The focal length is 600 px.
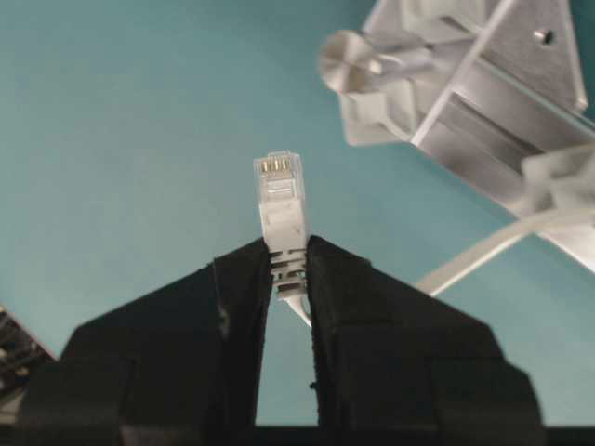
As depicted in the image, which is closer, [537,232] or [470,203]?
[537,232]

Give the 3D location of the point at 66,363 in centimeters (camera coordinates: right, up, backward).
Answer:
(-2.9, -1.7, -7.6)

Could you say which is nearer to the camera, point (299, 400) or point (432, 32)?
point (432, 32)

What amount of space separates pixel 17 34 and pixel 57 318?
136 millimetres

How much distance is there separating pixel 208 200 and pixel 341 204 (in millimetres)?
58

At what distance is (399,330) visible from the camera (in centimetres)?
8.6

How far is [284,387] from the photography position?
251 mm

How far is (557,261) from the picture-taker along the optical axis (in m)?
0.189

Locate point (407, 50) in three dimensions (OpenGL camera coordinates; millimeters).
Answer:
(27, 42, -141)

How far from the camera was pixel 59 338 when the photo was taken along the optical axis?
12.13 inches

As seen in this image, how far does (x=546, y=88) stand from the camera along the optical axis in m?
0.154

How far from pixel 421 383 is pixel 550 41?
112mm

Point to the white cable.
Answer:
(483, 255)

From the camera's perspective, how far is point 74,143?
0.879 feet

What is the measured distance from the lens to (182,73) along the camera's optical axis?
0.767 ft

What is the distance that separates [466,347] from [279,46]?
15.7 centimetres

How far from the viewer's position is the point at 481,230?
197 millimetres

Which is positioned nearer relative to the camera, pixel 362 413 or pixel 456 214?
pixel 362 413
